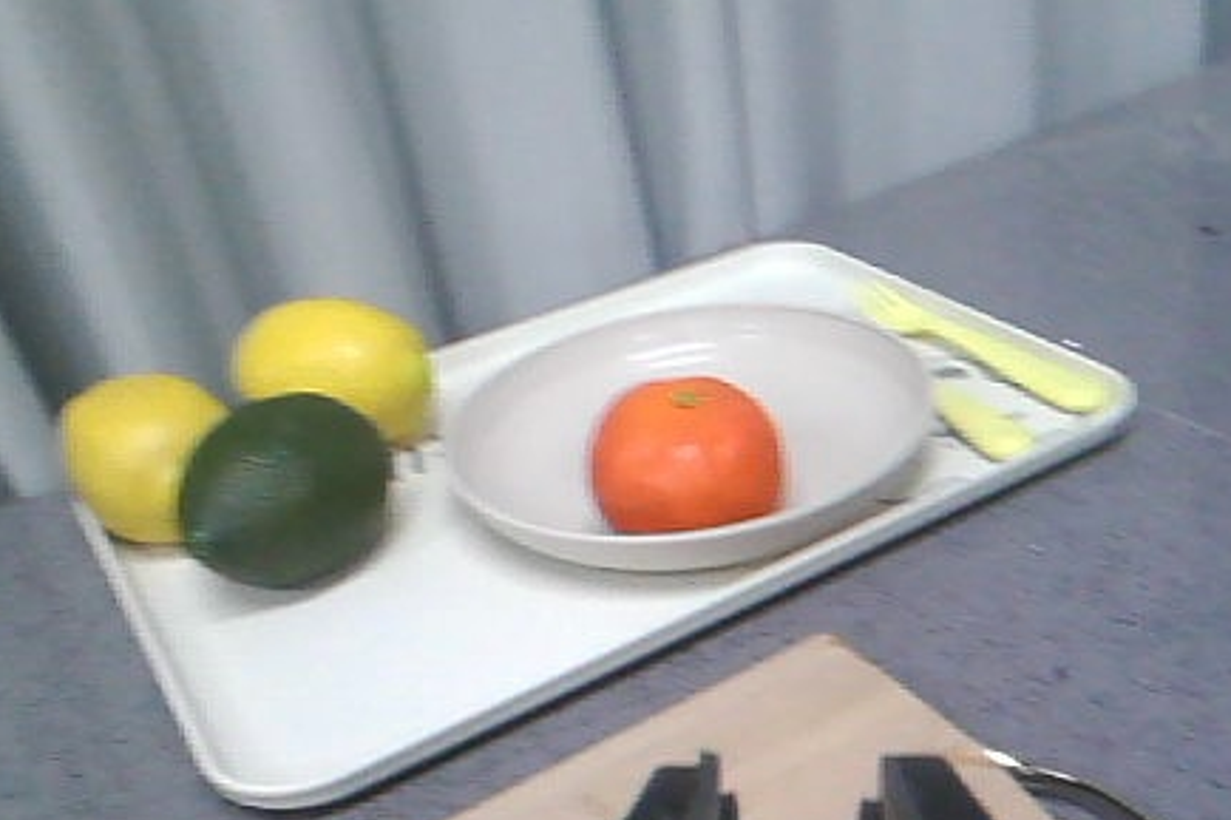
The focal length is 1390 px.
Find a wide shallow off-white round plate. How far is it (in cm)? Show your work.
Pixel: (846, 390)
Endpoints: (446, 438), (926, 438)
Size in the image = 926 - 446 = 480 px
Physical size ≈ 19.3 cm
Depth = focal length · physical size / size in the image = 1390 · 19.3 / 480 = 55.9 cm
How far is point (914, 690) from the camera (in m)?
0.44
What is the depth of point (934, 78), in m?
0.86
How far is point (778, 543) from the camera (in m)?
0.48
